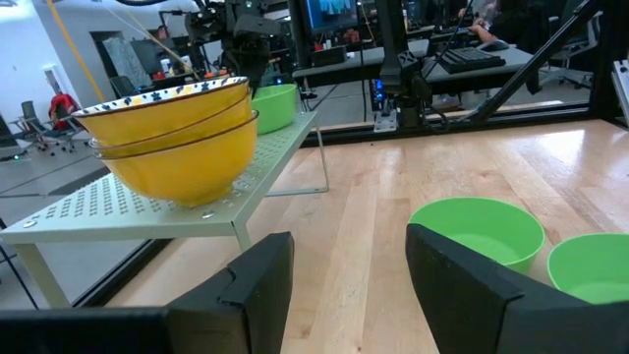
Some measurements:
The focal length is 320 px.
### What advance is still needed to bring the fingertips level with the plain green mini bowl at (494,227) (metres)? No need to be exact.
approximately 0.21 m

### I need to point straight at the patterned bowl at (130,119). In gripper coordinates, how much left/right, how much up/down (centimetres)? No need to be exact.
left by 12 cm / up by 3 cm

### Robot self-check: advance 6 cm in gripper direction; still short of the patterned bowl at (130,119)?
yes

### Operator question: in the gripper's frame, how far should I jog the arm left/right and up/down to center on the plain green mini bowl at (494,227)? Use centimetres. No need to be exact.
right by 18 cm / down by 11 cm

